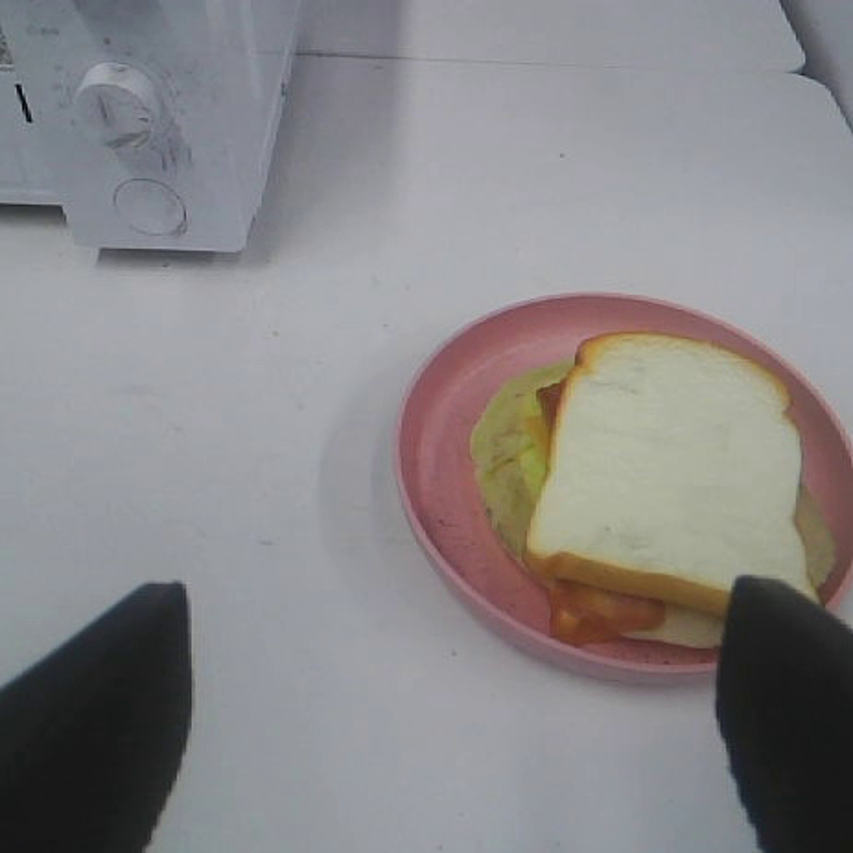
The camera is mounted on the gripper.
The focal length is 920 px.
- Put a dot at the midpoint of the sandwich and the round button at x=148, y=203: is the sandwich to the dot's left or right?
- right
- If you traced a finger across the picture starting from its left side, would it hit the round button at x=148, y=203 after the sandwich?
- no
- Would a computed width ratio of the sandwich over the round button at x=148, y=203 below one be a mistake?
- yes
- Which one could be packed into the other's tight-fitting case, the round button at x=148, y=203 or the sandwich?
- the round button
